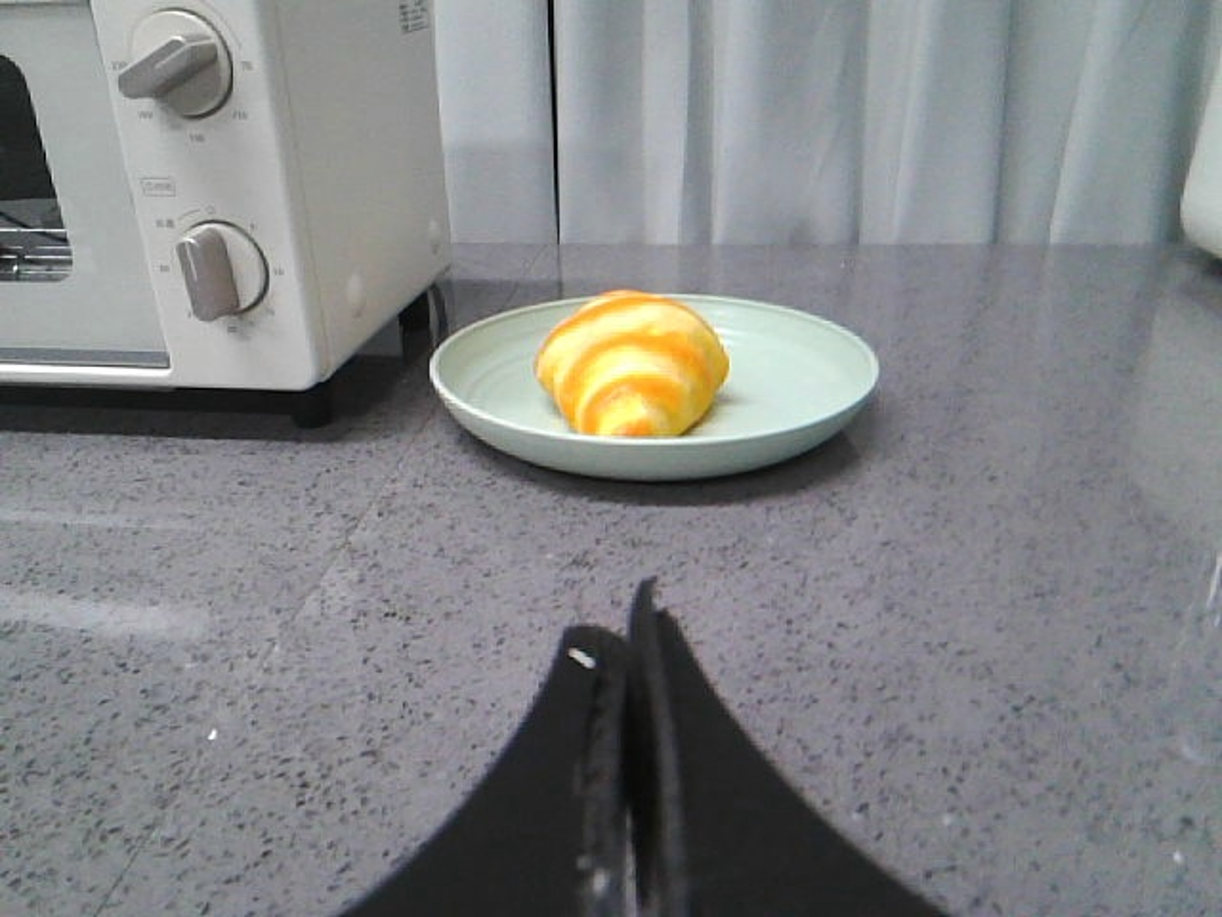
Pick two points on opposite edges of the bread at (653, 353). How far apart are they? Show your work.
Physical size ≈ 7.4 cm
Opposite edges: (567, 418), (702, 317)
Apparent size = √((702 − 567)² + (418 − 317)²) = 169 px
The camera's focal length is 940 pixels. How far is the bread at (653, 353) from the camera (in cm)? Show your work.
Depth = focal length × physical size / apparent size = 940 × 7.4 / 169 = 41.2 cm
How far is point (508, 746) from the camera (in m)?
0.085
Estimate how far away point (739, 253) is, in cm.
71.8
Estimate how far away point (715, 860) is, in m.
0.067
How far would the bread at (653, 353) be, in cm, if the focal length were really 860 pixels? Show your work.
Depth = focal length × physical size / apparent size = 860 × 7.4 / 169 = 37.7 cm
